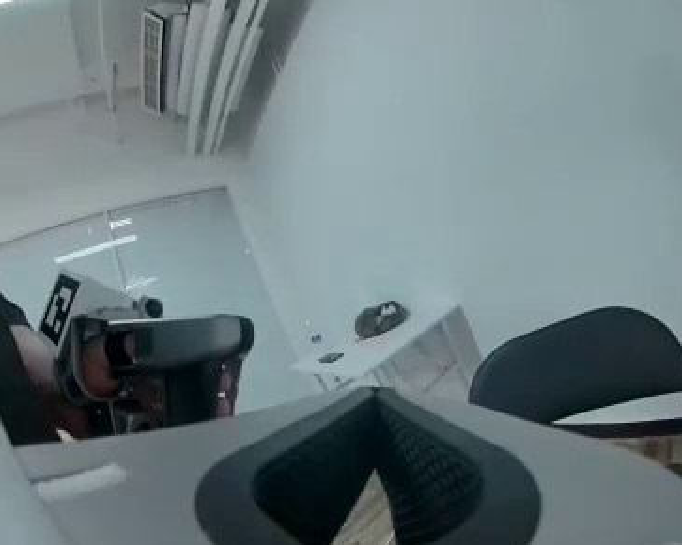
The surface at (217,209) and the surface at (436,358): which one is nearer to the camera? Answer: the surface at (436,358)
The surface at (457,337) and the surface at (260,339): which one is nearer to the camera? Answer: the surface at (457,337)
The surface at (128,260) and the surface at (410,31): which one is nearer to the camera? Answer: the surface at (410,31)
So how far away from us is the surface at (235,181) in this picture in m? Roughly is fine. Answer: 2.7 m
How distant is the surface at (217,209) from the surface at (260,339) in m? Roughly is fine. Answer: 1.3 m
How far from the surface at (436,358) is the surface at (235,181) in m? Roughly is fine. Answer: 2.5 m
